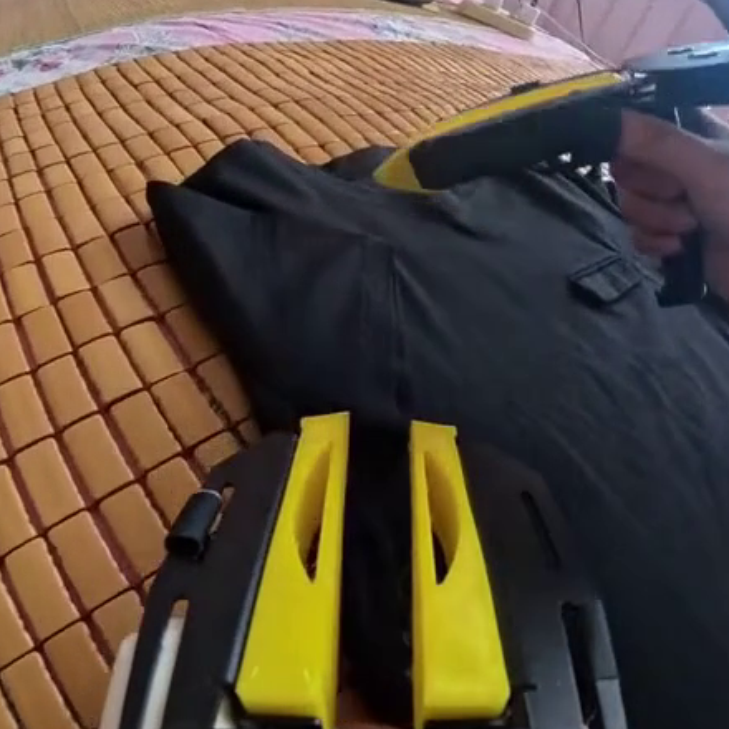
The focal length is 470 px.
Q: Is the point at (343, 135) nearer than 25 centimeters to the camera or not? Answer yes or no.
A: No
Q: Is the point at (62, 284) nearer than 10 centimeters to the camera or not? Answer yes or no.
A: No
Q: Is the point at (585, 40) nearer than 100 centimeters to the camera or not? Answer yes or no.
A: No
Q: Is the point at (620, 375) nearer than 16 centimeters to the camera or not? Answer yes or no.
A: No
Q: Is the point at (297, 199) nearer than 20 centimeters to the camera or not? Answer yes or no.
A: No
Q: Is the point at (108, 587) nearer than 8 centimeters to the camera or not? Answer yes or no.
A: No
